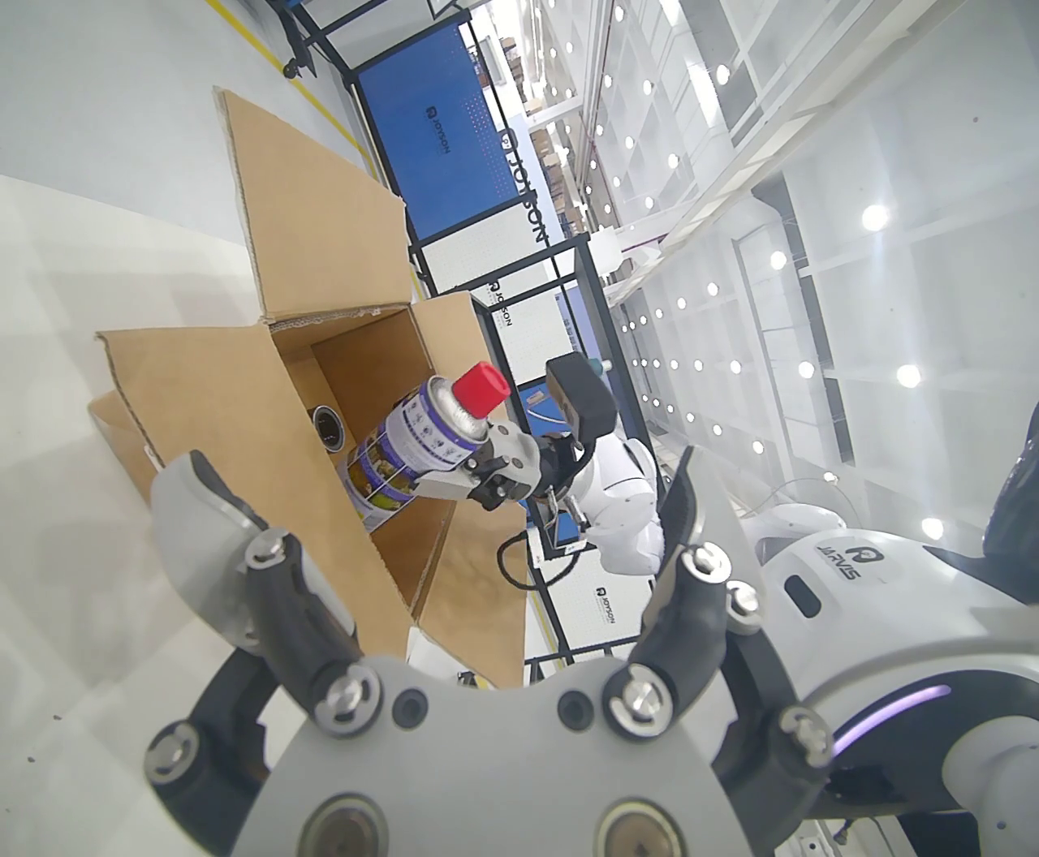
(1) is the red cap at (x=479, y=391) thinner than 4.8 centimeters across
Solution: yep
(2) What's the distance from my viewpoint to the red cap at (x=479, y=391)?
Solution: 26.8 centimeters
